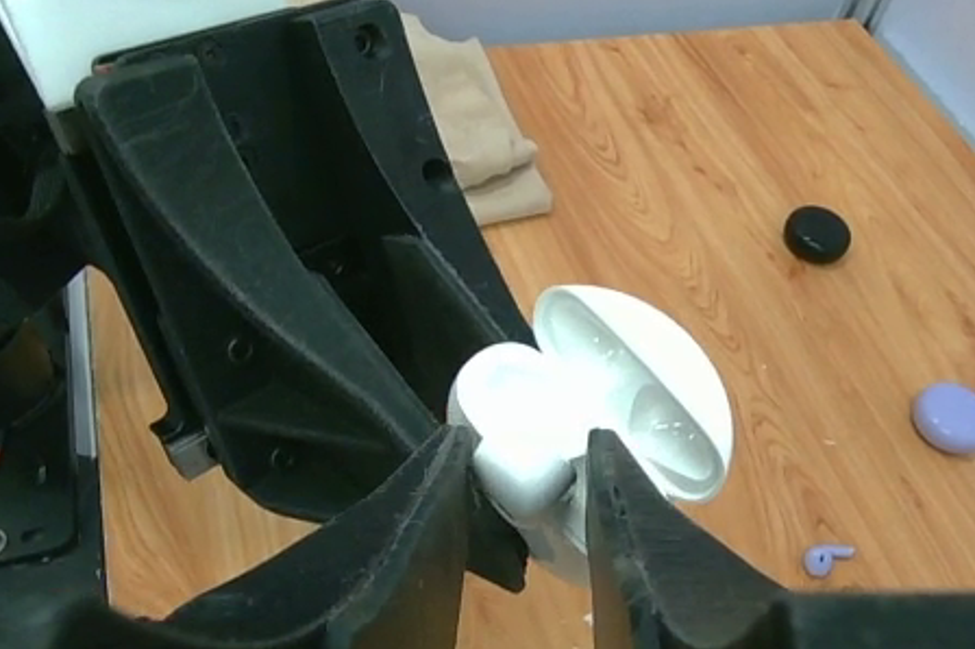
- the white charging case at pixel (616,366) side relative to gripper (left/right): right
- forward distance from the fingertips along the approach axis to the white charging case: 14 millimetres
